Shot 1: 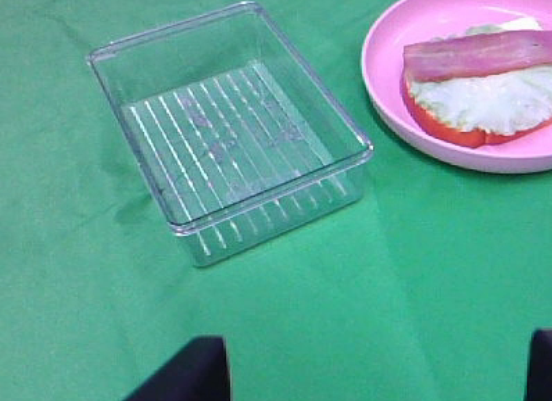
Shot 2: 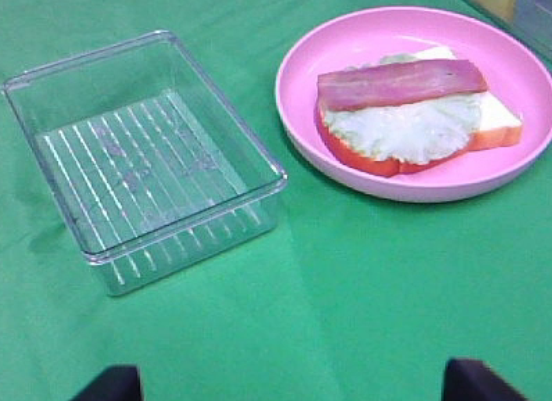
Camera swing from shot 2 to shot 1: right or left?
Left.

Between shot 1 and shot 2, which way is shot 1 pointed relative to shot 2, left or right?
Left.

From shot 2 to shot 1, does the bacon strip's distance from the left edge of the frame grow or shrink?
Grow.

